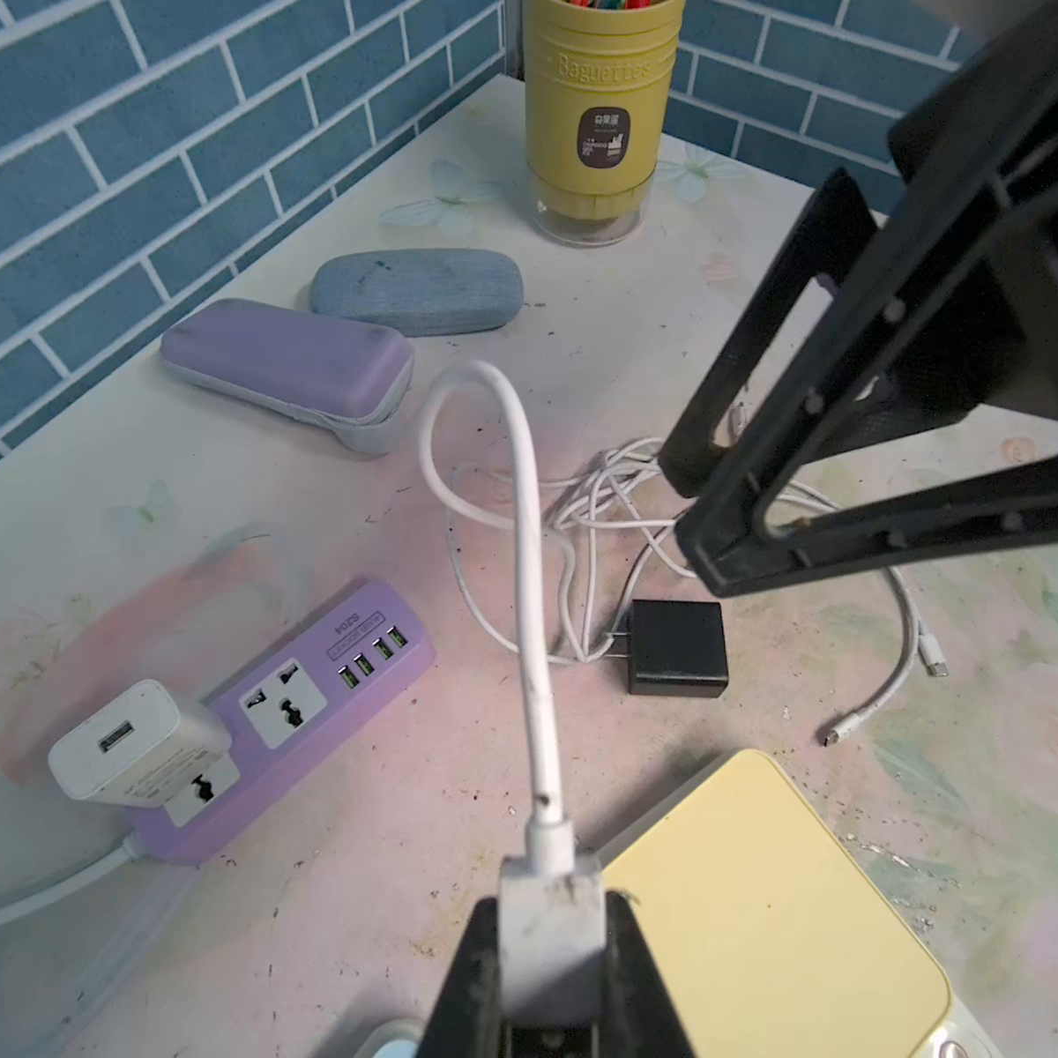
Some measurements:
(1) On a centred gripper, which side is a bumper pad against the white charger least needed, right or left?
Solution: right
(2) If the black adapter were slid straight toward the white charger, would it move left or right across the image?
Solution: left
(3) If you packed items into a bag while scanning the picture left to right, would the black adapter go in after the purple power strip?
Solution: yes
